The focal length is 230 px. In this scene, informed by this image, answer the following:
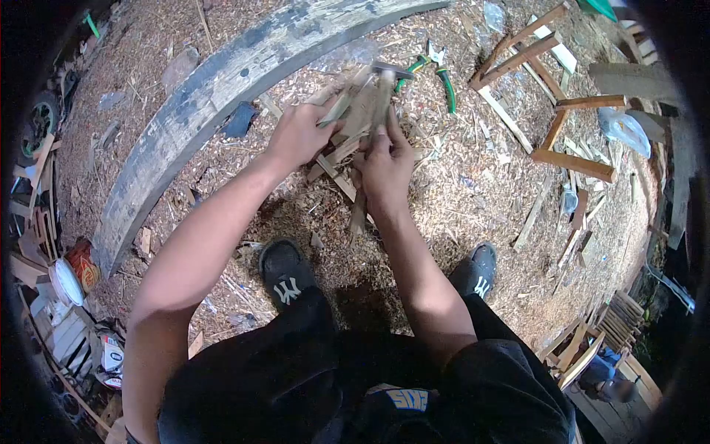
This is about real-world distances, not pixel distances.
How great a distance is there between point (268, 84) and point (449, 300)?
0.46m

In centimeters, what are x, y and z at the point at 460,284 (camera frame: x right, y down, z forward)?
(24.6, 13.5, 49.9)

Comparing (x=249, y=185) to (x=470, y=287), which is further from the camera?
(x=470, y=287)

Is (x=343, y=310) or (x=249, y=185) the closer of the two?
(x=249, y=185)

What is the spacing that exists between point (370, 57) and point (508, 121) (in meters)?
0.33

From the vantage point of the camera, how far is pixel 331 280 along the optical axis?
0.50 m

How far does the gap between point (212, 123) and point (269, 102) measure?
11.4cm

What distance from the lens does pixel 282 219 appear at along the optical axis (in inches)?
17.17

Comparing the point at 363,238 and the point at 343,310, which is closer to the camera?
the point at 363,238

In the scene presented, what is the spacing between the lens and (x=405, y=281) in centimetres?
30.4

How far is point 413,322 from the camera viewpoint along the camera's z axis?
12.42 inches

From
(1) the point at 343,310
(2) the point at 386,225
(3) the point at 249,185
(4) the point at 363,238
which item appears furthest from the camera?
(1) the point at 343,310

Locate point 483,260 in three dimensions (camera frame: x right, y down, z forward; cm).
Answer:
(29.5, 7.4, 47.7)

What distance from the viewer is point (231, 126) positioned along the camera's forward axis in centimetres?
33.3

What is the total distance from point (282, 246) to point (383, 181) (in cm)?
27.4

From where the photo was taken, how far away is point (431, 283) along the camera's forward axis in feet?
0.97

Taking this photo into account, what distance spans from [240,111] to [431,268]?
1.318ft

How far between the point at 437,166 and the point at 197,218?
0.41 meters

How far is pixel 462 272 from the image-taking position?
0.50 m

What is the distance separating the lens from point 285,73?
326mm

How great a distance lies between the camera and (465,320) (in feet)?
0.97

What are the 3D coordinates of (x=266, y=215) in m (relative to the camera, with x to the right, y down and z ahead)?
(-0.182, -0.028, 0.427)

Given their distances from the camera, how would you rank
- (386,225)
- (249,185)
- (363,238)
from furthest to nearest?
1. (363,238)
2. (386,225)
3. (249,185)
